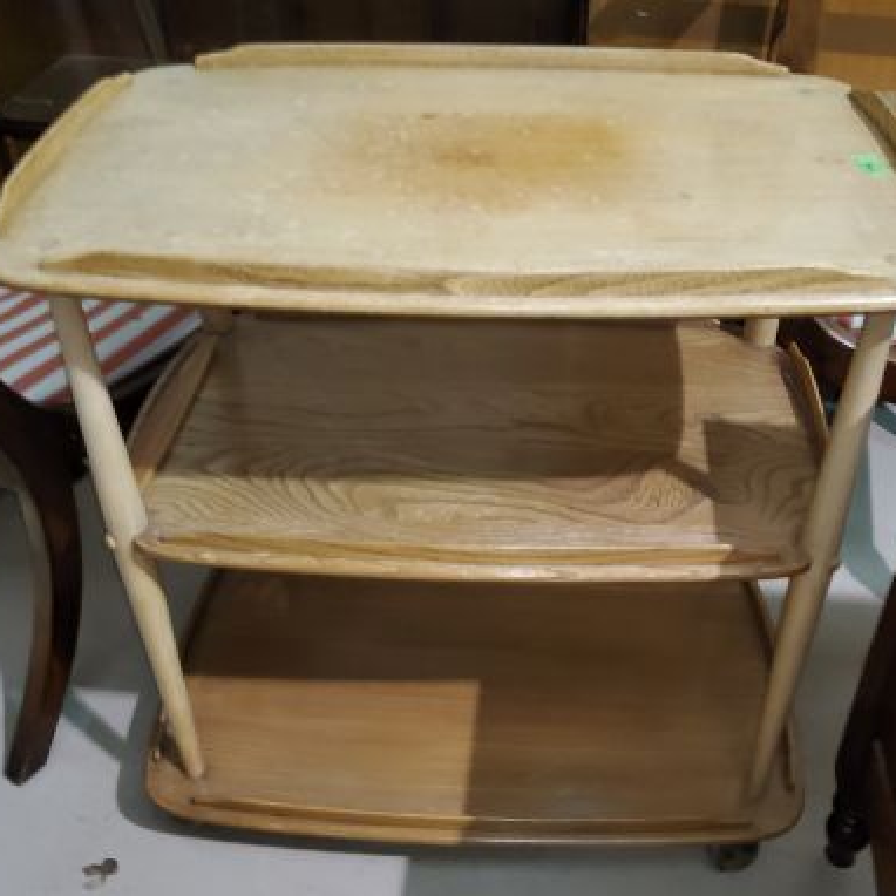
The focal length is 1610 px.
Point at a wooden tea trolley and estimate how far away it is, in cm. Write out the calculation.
Pixel: (479, 418)
Edges: (177, 66), (796, 812)
Size in pixels = sqrt((796 - 177)**2 + (812 - 66)**2) = 969 px
Actual size ~ 83.6 cm
Depth = focal length * actual size / size in pixels = 1610 * 83.6 / 969 = 138.9 cm
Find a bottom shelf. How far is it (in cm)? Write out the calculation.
Pixel: (477, 714)
Edges: (158, 742), (786, 742)
Size in pixels = 786 - 158 = 628 px
Actual size ~ 61.9 cm
Depth = focal length * actual size / size in pixels = 1610 * 61.9 / 628 = 158.7 cm
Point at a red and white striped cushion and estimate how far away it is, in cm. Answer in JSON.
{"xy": [34, 331], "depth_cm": 159.9}
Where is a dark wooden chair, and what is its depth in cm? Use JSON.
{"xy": [45, 521], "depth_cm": 154.3}
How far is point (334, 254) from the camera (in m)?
1.17
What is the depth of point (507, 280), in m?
1.15
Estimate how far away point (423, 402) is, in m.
1.48
